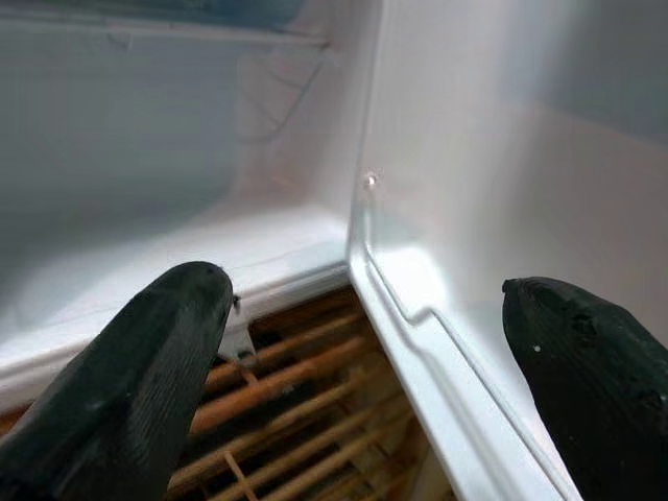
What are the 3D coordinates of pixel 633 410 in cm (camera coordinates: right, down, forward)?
(4.4, 2.4, 6.2)

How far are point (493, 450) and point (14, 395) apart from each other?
0.928ft

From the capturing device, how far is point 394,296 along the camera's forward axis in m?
0.280

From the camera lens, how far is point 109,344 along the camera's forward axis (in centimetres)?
6.3

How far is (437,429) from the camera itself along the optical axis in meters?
0.212

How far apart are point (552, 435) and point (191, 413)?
0.071 metres

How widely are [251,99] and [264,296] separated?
0.258 meters

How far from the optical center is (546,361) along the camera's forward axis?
0.082 m

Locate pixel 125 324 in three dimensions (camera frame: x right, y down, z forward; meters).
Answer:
(-0.034, 0.013, 0.067)

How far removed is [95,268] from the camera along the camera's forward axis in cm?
36.5

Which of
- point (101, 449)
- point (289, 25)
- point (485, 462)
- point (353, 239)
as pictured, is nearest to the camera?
point (101, 449)

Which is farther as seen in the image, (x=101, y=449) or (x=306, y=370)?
(x=306, y=370)

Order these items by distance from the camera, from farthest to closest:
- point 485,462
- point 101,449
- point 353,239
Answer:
point 353,239 → point 485,462 → point 101,449

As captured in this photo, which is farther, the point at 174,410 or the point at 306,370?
the point at 306,370

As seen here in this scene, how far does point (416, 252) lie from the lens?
30.2cm

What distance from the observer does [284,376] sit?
1.108ft

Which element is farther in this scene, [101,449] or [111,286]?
[111,286]

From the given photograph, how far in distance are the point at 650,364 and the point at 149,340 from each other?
0.075m

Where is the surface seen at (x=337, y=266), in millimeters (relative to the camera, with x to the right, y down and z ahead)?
(2, 19, 391)

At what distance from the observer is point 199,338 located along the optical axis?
0.081 metres

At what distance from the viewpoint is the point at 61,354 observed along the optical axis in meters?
0.277

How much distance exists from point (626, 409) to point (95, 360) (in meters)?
0.079

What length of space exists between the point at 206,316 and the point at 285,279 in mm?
284
